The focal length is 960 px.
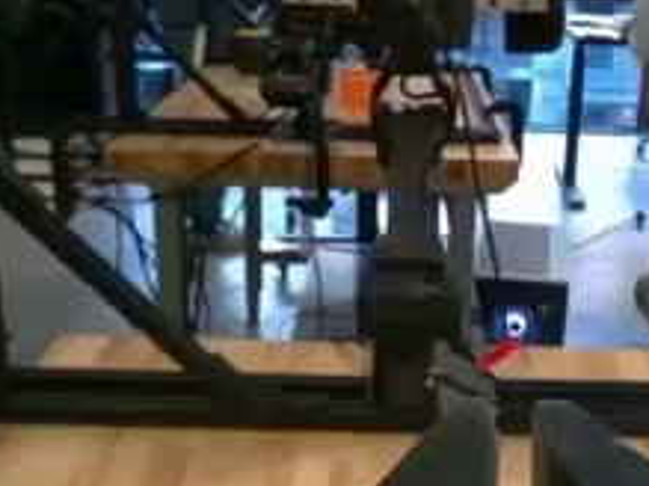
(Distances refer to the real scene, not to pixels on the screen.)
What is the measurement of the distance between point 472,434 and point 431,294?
0.700 meters

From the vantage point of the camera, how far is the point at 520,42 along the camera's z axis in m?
0.606

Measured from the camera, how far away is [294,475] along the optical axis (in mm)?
777

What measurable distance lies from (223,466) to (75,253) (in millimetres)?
211

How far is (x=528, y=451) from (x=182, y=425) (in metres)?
0.302

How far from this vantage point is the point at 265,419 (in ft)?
2.783

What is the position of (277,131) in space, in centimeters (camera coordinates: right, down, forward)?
(-8.2, -20.8, 185.7)

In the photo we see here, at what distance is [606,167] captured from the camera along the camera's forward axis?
4811mm

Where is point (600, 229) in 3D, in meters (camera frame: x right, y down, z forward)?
(1.155, -0.056, 3.928)

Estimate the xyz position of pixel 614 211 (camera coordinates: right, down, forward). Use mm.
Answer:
(1297, -139, 4181)

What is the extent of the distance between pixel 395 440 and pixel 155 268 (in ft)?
4.421

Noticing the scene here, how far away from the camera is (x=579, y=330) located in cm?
296.7

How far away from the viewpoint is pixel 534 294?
219.3 cm

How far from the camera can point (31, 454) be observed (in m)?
0.817

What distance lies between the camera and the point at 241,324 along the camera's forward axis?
108.49 inches

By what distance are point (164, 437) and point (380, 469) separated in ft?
0.627

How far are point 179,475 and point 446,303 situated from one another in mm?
255

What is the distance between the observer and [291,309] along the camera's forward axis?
9.344 feet
